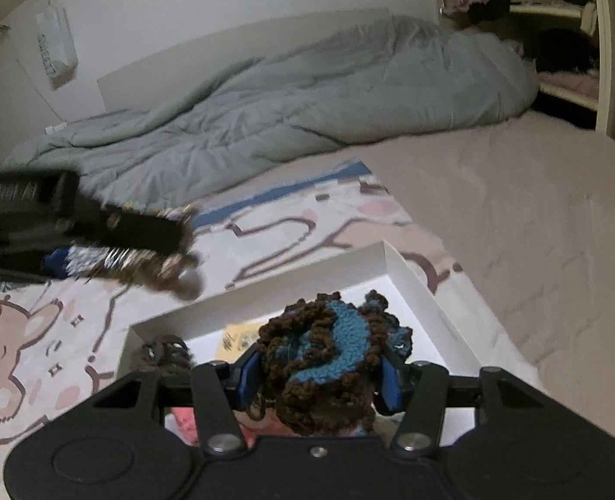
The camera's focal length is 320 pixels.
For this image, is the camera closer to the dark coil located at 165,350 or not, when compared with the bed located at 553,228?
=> Yes.
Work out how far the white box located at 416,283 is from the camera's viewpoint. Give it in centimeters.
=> The camera is 29.3 cm from the white box located at 416,283.
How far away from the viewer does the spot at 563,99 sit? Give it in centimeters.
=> Maybe 66.5 cm.
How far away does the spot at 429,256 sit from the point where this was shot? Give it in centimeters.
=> 35.0 cm, roughly.
